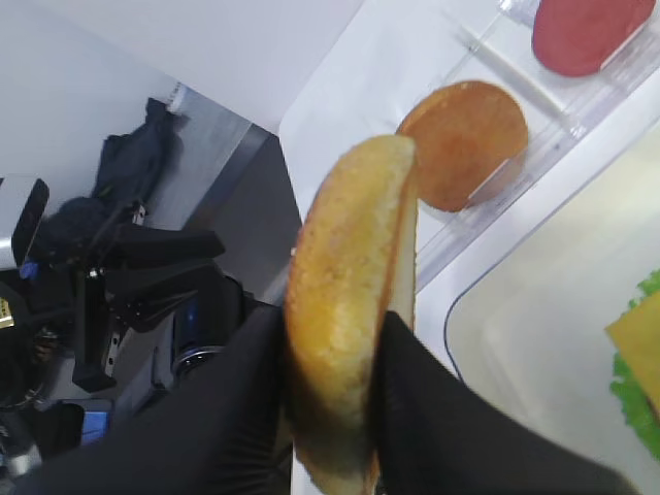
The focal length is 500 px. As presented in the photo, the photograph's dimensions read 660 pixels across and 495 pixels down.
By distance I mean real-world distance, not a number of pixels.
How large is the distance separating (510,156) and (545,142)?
30 millimetres

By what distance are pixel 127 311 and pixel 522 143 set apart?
0.30m

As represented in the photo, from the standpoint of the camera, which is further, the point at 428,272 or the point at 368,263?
the point at 428,272

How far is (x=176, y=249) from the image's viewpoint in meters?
0.37

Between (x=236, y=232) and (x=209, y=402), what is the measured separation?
0.72 m

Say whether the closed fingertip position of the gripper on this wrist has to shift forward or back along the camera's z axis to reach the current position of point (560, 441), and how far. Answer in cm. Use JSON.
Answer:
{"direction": "forward", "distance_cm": 15.8}

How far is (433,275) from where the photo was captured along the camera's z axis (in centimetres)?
40.7

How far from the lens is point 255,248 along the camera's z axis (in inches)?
27.97

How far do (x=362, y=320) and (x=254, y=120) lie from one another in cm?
72.6

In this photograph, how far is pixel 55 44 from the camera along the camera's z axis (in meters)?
1.23

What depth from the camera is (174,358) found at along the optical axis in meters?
0.43

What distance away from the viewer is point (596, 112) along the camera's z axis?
0.34 m

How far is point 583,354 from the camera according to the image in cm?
28.8

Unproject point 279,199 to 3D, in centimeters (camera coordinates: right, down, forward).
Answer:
(-7.4, -4.6, 70.3)

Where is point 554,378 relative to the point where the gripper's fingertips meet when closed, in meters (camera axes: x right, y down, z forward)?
(0.130, 0.060, 0.174)

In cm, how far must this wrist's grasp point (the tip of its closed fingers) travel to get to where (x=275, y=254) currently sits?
53.6

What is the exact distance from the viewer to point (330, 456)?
10.7 centimetres

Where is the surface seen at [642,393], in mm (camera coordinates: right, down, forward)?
(143, 74, 234)

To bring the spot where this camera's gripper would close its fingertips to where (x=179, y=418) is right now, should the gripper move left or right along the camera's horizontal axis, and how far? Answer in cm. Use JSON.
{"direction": "left", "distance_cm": 2.1}

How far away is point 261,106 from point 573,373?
2.008 ft

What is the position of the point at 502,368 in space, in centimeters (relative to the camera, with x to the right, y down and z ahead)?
(10.9, 8.8, 32.5)

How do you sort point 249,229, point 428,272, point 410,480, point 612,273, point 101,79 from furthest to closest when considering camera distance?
point 101,79 → point 249,229 → point 428,272 → point 612,273 → point 410,480

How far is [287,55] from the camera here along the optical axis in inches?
29.15

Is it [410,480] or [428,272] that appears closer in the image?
[410,480]

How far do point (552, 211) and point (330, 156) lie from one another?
35.2 centimetres

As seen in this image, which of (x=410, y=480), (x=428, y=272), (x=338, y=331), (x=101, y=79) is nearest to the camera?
(x=410, y=480)

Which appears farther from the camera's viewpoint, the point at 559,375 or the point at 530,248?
the point at 530,248
